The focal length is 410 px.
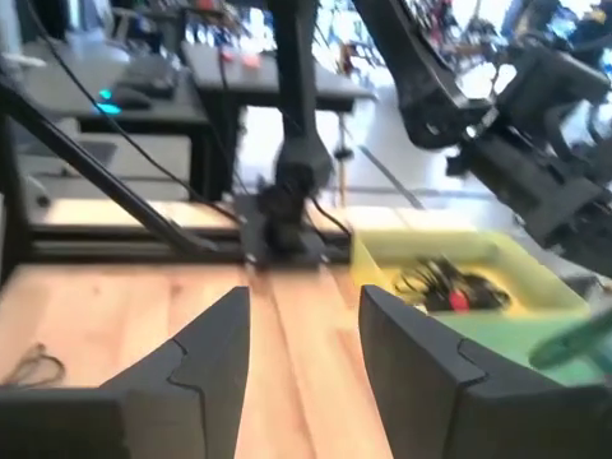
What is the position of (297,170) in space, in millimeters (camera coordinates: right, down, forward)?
(-12, -77, 538)

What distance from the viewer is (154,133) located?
0.94 m

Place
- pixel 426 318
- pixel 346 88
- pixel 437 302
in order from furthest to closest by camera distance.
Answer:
pixel 346 88, pixel 437 302, pixel 426 318

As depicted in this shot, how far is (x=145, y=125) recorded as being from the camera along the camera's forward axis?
919mm

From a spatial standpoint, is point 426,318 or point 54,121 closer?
point 426,318

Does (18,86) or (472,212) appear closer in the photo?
(18,86)

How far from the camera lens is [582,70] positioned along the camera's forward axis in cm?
36.8

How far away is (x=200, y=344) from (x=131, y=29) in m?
3.91

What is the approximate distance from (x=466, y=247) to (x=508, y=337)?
0.21m

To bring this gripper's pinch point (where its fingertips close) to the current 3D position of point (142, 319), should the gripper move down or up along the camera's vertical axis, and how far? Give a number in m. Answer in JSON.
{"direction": "down", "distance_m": 0.087}

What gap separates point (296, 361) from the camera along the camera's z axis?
459mm

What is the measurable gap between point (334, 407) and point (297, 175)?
0.925ft

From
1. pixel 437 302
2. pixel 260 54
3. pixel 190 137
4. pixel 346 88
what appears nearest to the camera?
pixel 437 302

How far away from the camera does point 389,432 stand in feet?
0.29

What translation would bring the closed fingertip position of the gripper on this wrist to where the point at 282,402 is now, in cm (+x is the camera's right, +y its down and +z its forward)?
(-2.5, 15.4, 30.1)

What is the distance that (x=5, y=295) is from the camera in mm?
461

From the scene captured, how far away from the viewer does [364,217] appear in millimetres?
784

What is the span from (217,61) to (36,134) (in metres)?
0.78

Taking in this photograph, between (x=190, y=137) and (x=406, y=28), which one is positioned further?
(x=190, y=137)

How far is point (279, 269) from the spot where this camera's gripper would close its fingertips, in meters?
0.49

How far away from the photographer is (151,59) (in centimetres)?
125.6

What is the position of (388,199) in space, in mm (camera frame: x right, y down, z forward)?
(568, -211, 2966)

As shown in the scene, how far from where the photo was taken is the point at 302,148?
54.1 centimetres

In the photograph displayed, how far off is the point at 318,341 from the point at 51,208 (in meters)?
0.48

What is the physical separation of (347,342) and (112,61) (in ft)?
3.74

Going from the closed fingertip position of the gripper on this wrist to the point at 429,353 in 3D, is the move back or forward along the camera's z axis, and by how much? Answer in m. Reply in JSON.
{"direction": "back", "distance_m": 0.038}

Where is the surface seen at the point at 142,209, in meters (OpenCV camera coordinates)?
(-0.212, -0.026, 0.515)
